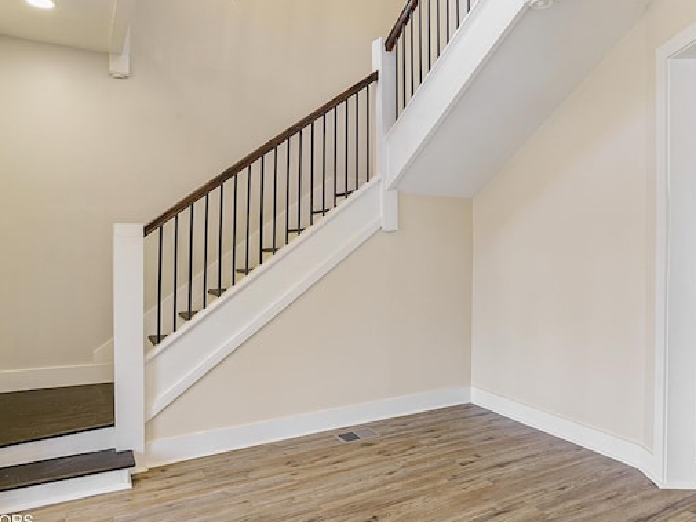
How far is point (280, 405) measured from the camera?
3.46m

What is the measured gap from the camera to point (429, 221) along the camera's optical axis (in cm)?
409

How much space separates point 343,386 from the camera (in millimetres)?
3720

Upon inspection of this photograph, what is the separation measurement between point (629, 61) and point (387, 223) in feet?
6.14

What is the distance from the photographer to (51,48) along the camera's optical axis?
362cm

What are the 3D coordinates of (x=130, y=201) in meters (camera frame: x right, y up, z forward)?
(-1.71, 0.47, 3.94)

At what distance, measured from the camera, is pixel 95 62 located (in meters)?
3.78

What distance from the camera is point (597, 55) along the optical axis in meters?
3.16

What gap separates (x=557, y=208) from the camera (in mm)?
3532

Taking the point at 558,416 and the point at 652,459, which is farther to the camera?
the point at 558,416

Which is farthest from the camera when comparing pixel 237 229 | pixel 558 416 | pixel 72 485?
pixel 237 229

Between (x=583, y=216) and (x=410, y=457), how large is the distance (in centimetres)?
194

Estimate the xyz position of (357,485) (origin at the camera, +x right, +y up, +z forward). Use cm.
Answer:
(5, -124, 279)

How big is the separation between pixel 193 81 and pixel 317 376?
2626mm

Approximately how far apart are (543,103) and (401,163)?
41.3 inches

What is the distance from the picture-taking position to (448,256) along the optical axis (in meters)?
4.20

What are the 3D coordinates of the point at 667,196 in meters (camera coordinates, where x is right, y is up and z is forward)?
(1.75, 0.35, 2.73)

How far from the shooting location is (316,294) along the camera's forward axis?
3567 mm

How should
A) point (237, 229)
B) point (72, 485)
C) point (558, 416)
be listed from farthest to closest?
point (237, 229) → point (558, 416) → point (72, 485)

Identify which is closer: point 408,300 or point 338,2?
point 408,300

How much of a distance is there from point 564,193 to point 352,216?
1.50 metres

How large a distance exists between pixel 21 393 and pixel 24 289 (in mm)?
729
